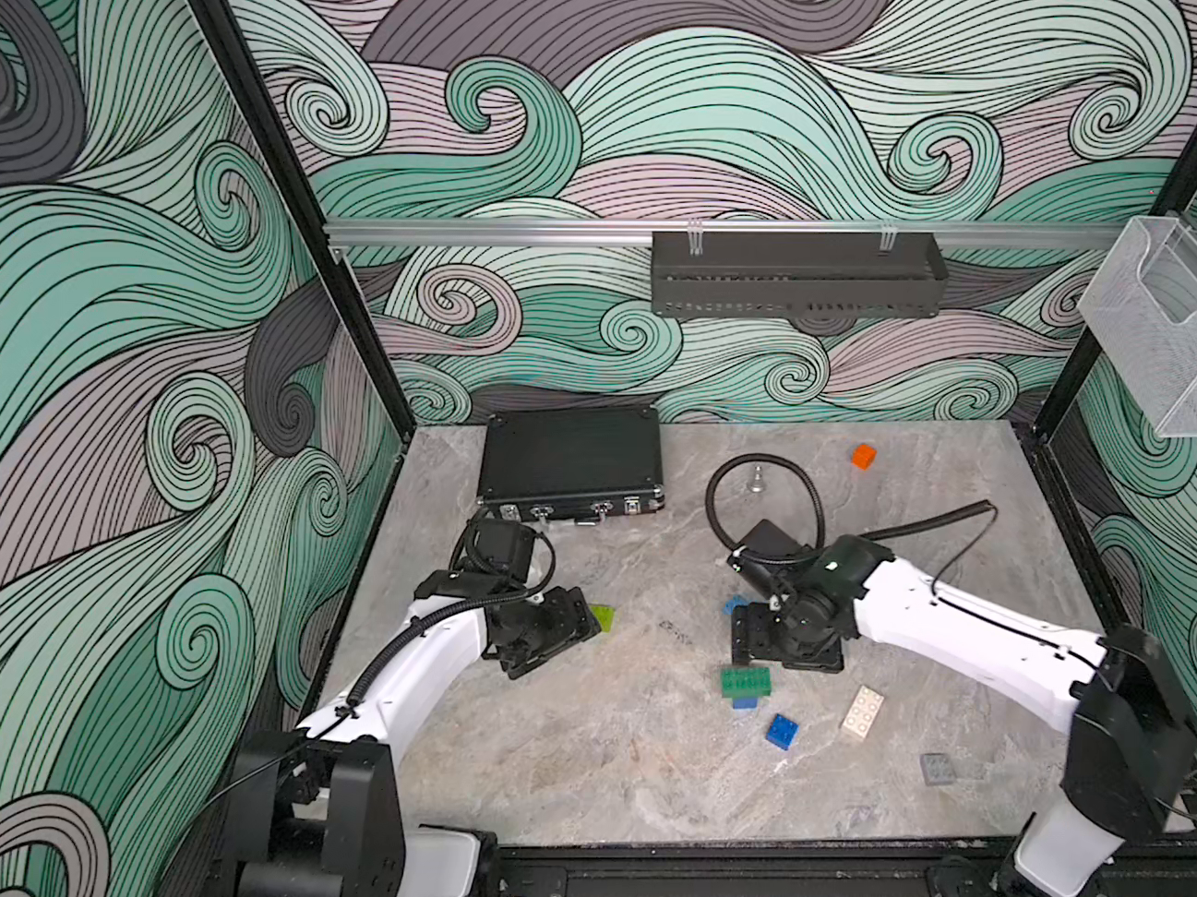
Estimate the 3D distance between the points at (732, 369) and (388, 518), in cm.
63.6
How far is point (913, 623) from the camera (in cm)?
53.9
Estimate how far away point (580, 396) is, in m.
1.239
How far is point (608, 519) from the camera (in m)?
1.090
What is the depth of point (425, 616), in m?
0.557
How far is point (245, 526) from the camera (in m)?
0.844
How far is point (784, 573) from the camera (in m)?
0.648
